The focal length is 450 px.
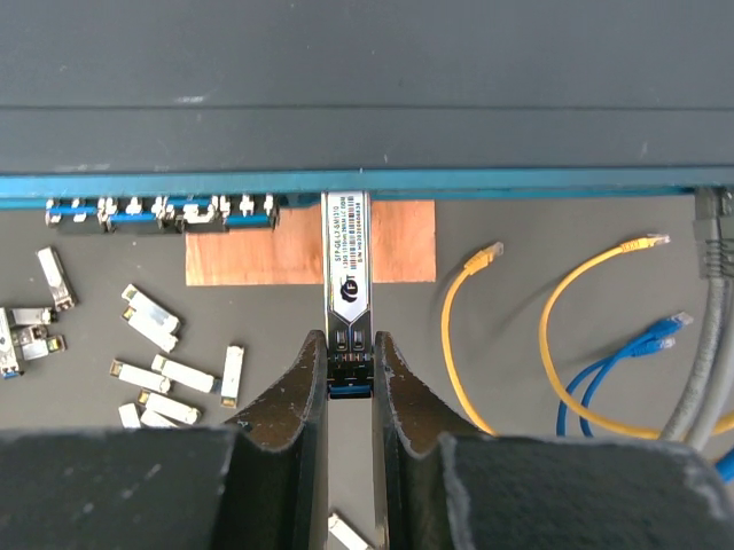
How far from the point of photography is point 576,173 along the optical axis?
0.121m

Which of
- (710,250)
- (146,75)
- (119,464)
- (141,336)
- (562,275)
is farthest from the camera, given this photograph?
(562,275)

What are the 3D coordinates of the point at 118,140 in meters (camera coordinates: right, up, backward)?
(-0.060, 0.033, -0.107)

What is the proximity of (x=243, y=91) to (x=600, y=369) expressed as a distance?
42.8 centimetres

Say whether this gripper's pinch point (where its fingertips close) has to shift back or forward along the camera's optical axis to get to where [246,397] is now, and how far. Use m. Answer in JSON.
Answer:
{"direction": "forward", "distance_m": 0.253}

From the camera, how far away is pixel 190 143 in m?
0.109

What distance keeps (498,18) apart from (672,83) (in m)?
0.052

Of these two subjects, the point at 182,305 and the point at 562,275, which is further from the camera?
the point at 562,275

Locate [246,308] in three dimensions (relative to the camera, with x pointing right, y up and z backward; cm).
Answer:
(-10.8, -2.7, -40.2)

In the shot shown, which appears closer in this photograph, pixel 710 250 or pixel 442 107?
pixel 442 107

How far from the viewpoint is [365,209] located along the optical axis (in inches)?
4.94

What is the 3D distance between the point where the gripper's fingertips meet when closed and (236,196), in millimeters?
60

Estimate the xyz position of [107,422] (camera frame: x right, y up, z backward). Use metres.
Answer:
(-0.229, -0.127, -0.392)

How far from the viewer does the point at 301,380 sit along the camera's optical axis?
9.9 centimetres

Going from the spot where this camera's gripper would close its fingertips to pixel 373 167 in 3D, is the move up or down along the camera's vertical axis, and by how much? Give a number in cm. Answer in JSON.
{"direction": "up", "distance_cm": 4.8}

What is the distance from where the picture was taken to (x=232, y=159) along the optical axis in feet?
0.362

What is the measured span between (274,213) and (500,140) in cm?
6.5

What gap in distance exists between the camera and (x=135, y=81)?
10.7 cm

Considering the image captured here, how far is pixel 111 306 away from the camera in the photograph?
1.290ft

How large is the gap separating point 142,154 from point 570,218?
0.406m

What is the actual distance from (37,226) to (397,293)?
323 millimetres

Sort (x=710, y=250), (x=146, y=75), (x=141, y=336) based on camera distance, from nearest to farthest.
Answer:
1. (x=146, y=75)
2. (x=710, y=250)
3. (x=141, y=336)

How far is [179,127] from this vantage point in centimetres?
10.8

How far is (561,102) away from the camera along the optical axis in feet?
0.392

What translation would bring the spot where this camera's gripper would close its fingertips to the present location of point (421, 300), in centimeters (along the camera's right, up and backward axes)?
(5.4, 0.0, -26.6)

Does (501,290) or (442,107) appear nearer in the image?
(442,107)

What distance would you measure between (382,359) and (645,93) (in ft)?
0.335
